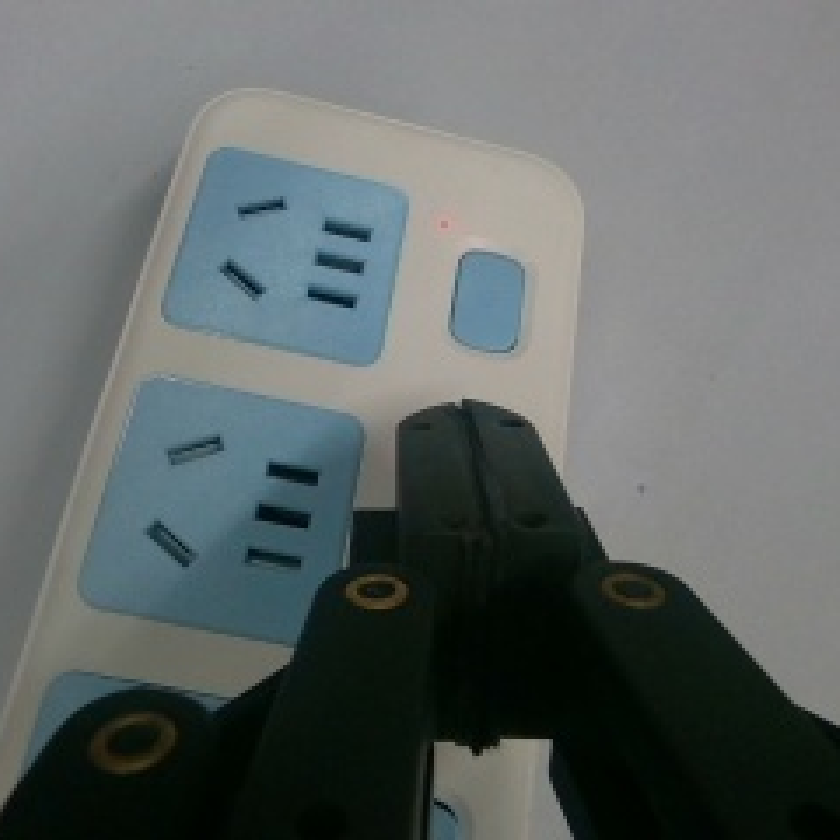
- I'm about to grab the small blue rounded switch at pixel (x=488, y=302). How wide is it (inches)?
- Probably around 0.5 in.
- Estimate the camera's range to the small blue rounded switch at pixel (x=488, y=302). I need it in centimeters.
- Approximately 12.5 cm.
